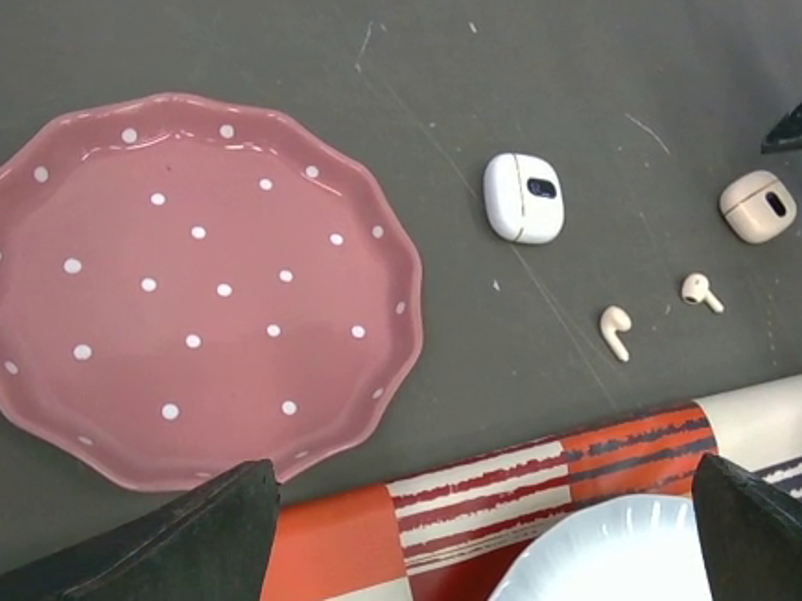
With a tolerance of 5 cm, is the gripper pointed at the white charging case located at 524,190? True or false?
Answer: False.
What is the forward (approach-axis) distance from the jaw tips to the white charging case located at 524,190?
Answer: 26.0 cm.
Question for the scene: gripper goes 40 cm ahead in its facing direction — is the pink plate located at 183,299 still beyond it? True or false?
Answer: False.
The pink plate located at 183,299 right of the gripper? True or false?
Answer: False.
